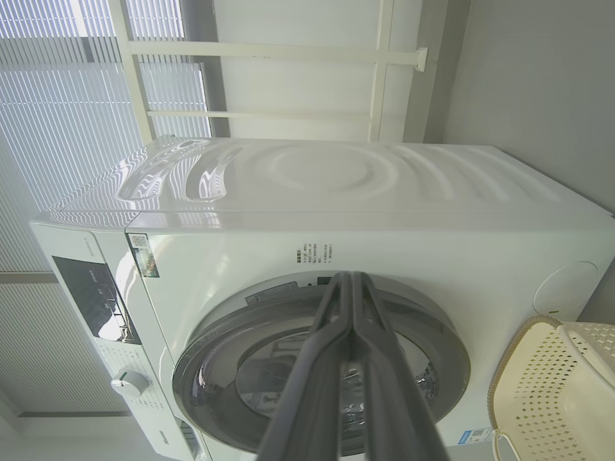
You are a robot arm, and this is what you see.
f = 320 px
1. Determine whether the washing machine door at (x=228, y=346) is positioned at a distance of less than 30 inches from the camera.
yes
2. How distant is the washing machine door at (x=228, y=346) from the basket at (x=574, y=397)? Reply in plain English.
Somewhere around 24.4 inches.
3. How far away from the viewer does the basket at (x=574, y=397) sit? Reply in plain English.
The camera is 19.5 inches from the basket at (x=574, y=397).
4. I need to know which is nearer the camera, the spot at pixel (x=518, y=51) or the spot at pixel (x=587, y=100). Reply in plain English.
Closer: the spot at pixel (x=587, y=100)
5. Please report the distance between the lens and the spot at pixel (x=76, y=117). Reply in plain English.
54.3 inches from the camera.
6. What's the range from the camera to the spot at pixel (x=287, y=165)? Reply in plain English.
The camera is 24.0 inches from the spot at pixel (x=287, y=165).
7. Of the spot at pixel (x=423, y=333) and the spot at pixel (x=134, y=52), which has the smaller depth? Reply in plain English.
Closer: the spot at pixel (x=423, y=333)
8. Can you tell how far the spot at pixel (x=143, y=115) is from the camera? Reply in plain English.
Estimated at 48.6 inches.
